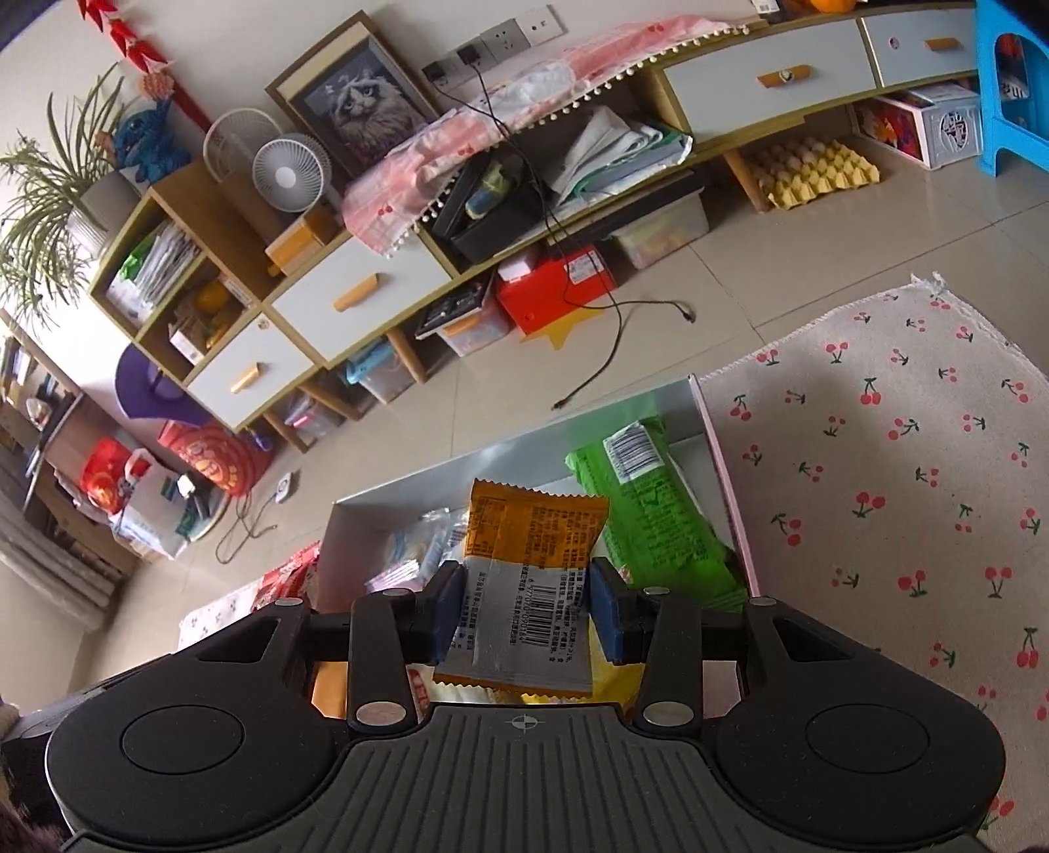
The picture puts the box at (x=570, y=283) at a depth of 954 millimeters.
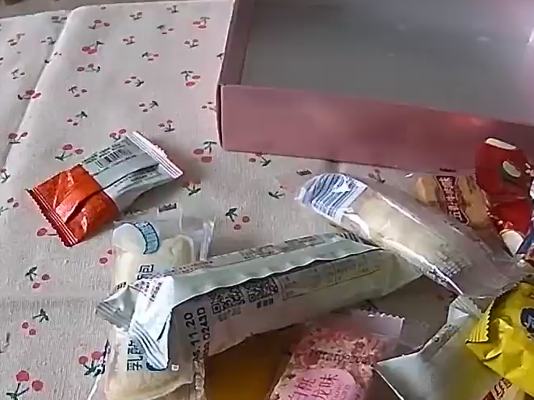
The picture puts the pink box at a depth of 399 millimeters.
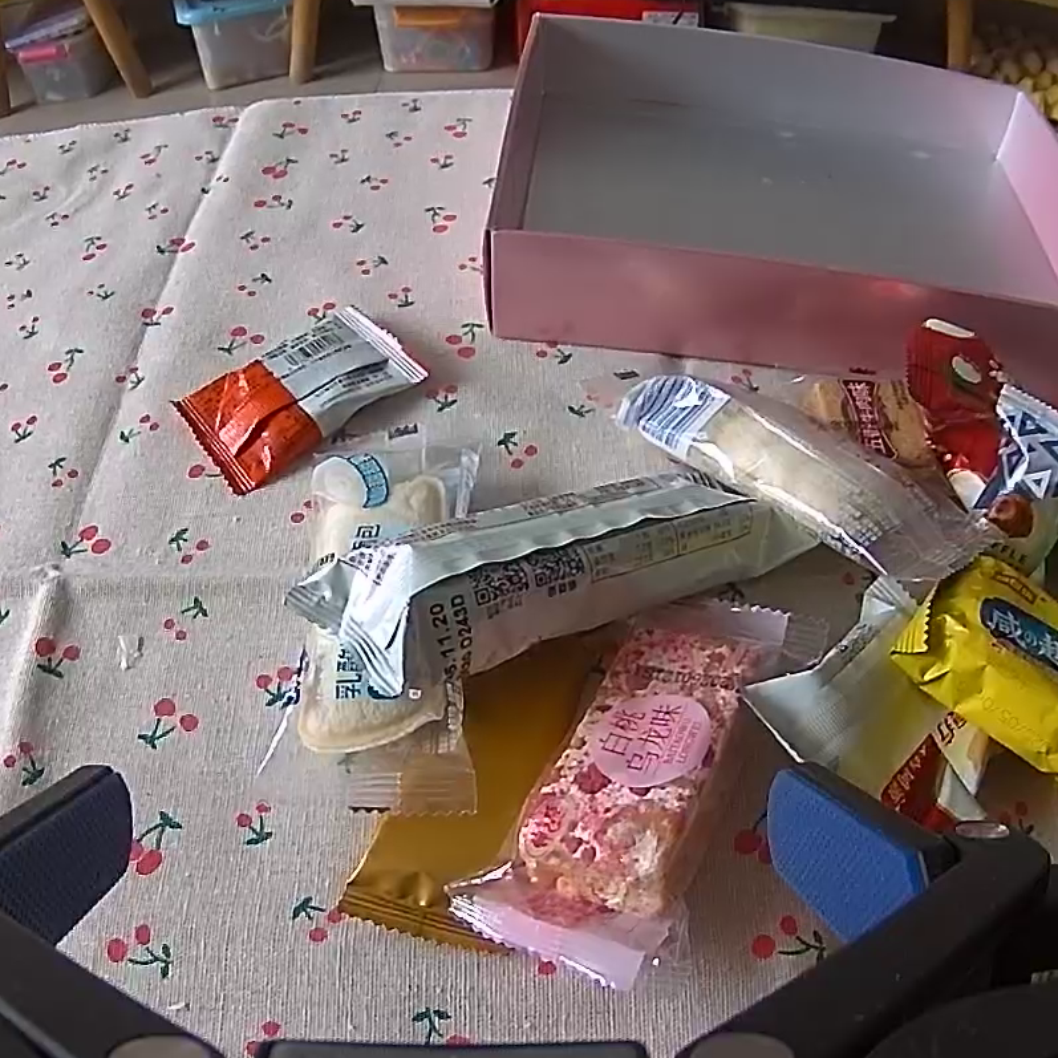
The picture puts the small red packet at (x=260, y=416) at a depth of 312 millimeters.
